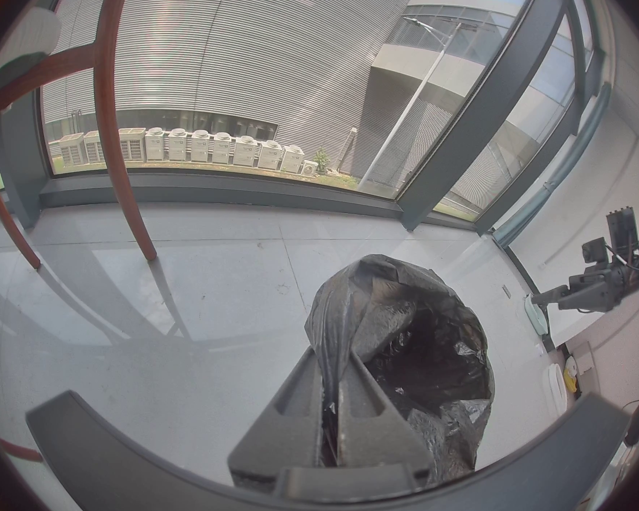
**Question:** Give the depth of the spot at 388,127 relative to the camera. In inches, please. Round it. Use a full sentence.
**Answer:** Seen from the camera, the spot at 388,127 lies at a depth of 22 in.

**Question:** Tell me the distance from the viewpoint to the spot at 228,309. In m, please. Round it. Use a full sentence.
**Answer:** The spot at 228,309 sits 0.35 m from the camera.

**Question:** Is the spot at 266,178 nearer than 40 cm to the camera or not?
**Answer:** no

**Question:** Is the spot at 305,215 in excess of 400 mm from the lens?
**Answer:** yes

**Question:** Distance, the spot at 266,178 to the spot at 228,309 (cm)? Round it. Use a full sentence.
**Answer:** The 3D distance between the spot at 266,178 and the spot at 228,309 comes to 42 cm.

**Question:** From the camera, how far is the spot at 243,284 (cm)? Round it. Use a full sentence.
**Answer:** The spot at 243,284 lies at roughly 40 cm from the camera.

